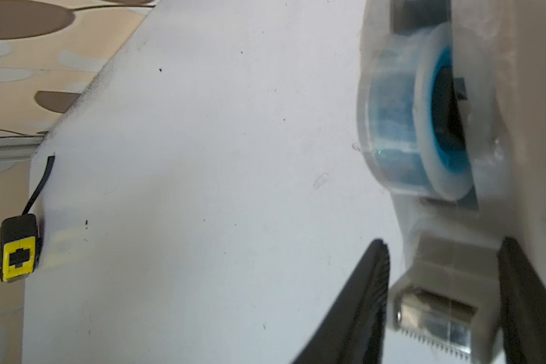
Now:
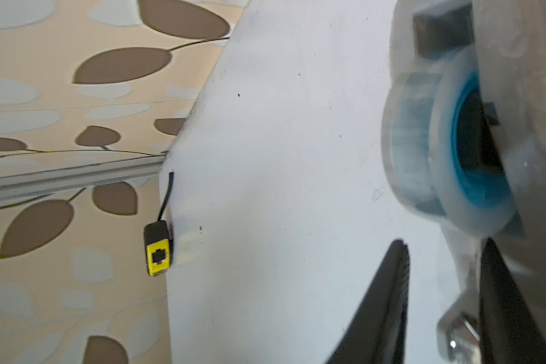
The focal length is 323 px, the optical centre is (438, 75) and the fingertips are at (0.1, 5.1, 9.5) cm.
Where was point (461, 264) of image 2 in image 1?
[412, 240]
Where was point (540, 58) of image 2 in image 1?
[509, 40]
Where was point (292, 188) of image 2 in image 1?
[217, 175]
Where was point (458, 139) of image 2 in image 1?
[432, 110]
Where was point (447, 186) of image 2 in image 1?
[424, 152]
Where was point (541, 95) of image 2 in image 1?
[508, 73]
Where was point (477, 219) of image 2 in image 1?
[447, 183]
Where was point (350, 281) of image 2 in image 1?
[279, 274]
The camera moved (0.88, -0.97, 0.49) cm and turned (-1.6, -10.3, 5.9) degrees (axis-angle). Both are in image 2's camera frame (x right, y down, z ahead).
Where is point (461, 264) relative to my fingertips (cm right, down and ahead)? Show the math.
In image 1: (412, 240)
Lens distortion: small
With the camera's turn undone = (412, 240) rotated by (1.6, 10.3, -5.9) degrees = (487, 229)
Parallax in y = 229 - 264 = -35 px
Pixels from centre = 229 - 75 = 154 px
Depth = (focal length * move down - pixels from centre * move ahead) / parallax = (323 * (-0.97) - 154 * 0.49) / (-35) = (-313.31 - 75.46) / (-35) = -388.77 / (-35) = 11.1 cm
Right of the camera ~ 0.8 cm
Down from the camera ~ 6.1 cm
From the fingertips = (right, down, depth) - fingertips = (0.8, 6.1, 11.1) - (0.1, 5.1, 9.5) = (0.7, 1.0, 1.6) cm
If I closed now, would that point be between the fingertips? maybe
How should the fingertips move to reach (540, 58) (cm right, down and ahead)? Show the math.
In image 1: (509, 40)
Lens distortion: small
With the camera's turn undone = (509, 40) rotated by (1.6, 10.3, -5.9) degrees = (569, 18)
Parallax in y = 18 - 58 = -40 px
Pixels from centre = 18 - 75 = -57 px
Depth = (focal length * move down - pixels from centre * move ahead) / parallax = (323 * (-0.97) - (-57) * 0.49) / (-40) = (-313.31 - (-27.93)) / (-40) = -285.38 / (-40) = 7.1 cm
Right of the camera = (x - centre x) * depth / focal length = (540 - 438) * 7.1 / 323 = 2.2 cm
Down from the camera = (y - centre y) * depth / focal length = (58 - 75) * 7.1 / 323 = -0.4 cm
From the fingertips = (right, down, depth) - fingertips = (2.2, -0.4, 7.1) - (0.1, 5.1, 9.5) = (2.1, -5.5, -2.4) cm
If I closed now, would that point be between the fingertips? no
